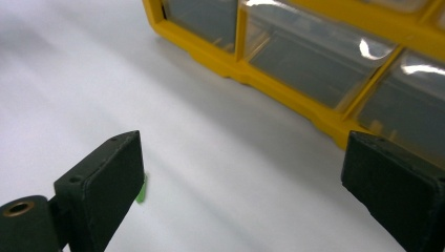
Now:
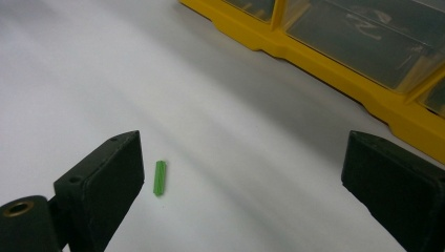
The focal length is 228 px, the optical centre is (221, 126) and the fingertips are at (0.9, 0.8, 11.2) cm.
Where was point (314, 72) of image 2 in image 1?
[272, 95]
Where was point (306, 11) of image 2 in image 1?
[266, 44]
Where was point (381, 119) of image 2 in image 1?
[327, 133]
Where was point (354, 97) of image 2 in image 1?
[304, 115]
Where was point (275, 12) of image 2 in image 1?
[237, 47]
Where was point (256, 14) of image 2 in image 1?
[224, 47]
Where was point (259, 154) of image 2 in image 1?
[227, 167]
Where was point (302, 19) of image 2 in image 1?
[262, 51]
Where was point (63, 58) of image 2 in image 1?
[58, 86]
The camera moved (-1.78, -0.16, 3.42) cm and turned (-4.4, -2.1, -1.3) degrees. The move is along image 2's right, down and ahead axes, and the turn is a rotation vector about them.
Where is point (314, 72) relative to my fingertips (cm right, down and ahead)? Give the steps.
Same point in image 1: (272, 95)
Lens distortion: small
Without the rotation = (272, 95) rotated by (4.4, 2.1, 1.3) degrees = (283, 78)
Disparity in x = 283 - 314 = -31 px
Pixels from centre = 283 - 221 = 62 px
Depth = (focal length * move right - pixels from centre * move ahead) / disparity = (228 * (-1.78) - 62 * 3.42) / (-31) = (-405.84 - 212.04) / (-31) = -617.88 / (-31) = 19.9 cm
Right of the camera = (x - centre x) * depth / focal length = (314 - 221) * 19.9 / 228 = 8.1 cm
Down from the camera = (y - centre y) * depth / focal length = (72 - 126) * 19.9 / 228 = -4.7 cm
From the fingertips = (right, down, depth) - fingertips = (8.1, -4.7, 19.9) - (0.9, 0.8, 11.2) = (7.2, -5.5, 8.7) cm
Between the fingers? no
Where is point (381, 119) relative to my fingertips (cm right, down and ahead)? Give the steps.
Same point in image 1: (327, 133)
Lens distortion: small
Without the rotation = (327, 133) rotated by (4.4, 2.1, 1.3) degrees = (337, 118)
Disparity in x = 337 - 381 = -44 px
Pixels from centre = 337 - 221 = 116 px
Depth = (focal length * move right - pixels from centre * move ahead) / disparity = (228 * (-1.78) - 116 * 3.42) / (-44) = (-405.84 - 396.72) / (-44) = -802.56 / (-44) = 18.2 cm
Right of the camera = (x - centre x) * depth / focal length = (381 - 221) * 18.2 / 228 = 12.8 cm
Down from the camera = (y - centre y) * depth / focal length = (119 - 126) * 18.2 / 228 = -0.6 cm
From the fingertips = (right, down, depth) - fingertips = (12.8, -0.6, 18.2) - (0.9, 0.8, 11.2) = (11.9, -1.4, 7.0) cm
Between the fingers? no
